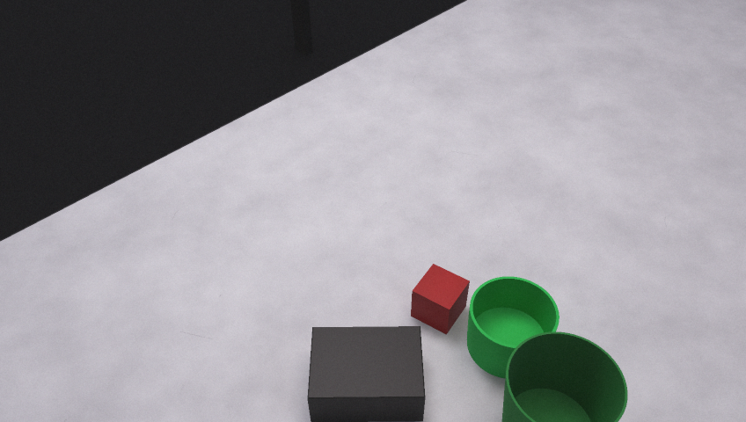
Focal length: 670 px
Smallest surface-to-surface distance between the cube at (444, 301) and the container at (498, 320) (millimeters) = 11
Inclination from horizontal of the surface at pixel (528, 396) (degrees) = 0
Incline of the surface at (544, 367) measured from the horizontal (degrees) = 85
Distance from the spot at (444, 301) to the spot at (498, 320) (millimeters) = 47
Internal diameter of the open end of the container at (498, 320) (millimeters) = 57
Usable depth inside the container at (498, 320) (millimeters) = 33
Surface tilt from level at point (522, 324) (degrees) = 0
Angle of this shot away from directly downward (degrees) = 45
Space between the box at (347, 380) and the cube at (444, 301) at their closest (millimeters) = 24
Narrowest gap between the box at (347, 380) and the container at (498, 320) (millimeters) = 35
